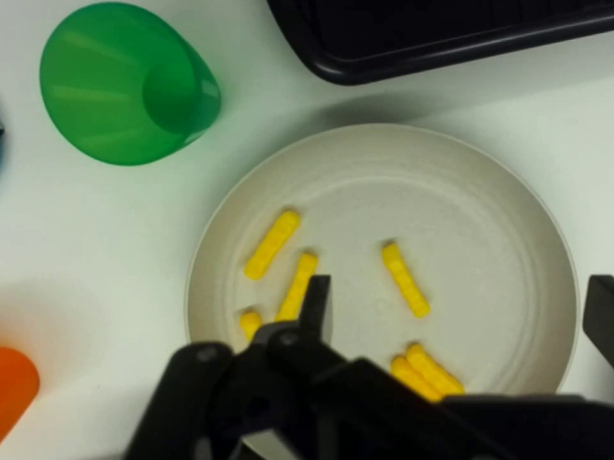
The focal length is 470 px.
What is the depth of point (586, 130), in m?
0.304
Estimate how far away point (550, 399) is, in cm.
9.8
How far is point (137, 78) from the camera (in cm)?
29.2
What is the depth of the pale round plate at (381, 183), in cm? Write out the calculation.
Physical span ~ 22.9 cm
Edges: (212, 218), (576, 284)
Span in pixels = sqrt((576 - 212)**2 + (284 - 218)**2) = 370 px
Depth = focal length * physical span / span in pixels = 470 * 22.9 / 370 = 29.1 cm
